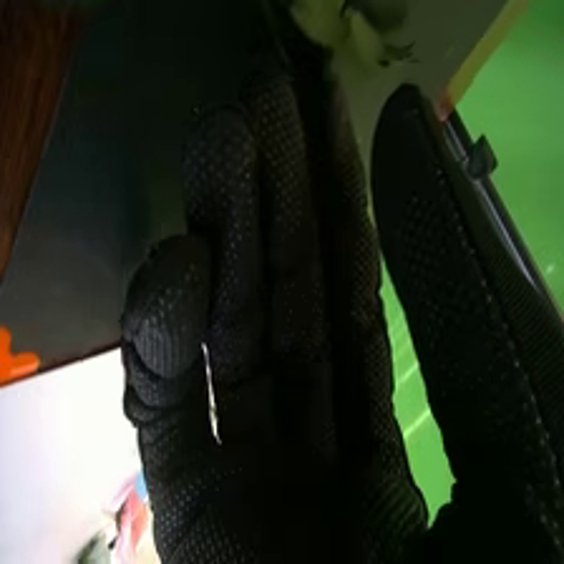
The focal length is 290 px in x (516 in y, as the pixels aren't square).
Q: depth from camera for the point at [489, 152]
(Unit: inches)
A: 15 in
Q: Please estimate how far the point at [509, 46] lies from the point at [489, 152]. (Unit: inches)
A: 37 in
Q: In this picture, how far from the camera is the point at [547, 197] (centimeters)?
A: 100 cm
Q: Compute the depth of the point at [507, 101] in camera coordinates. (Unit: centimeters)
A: 103 cm
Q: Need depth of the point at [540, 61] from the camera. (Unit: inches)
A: 39 in
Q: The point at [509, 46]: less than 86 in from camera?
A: yes
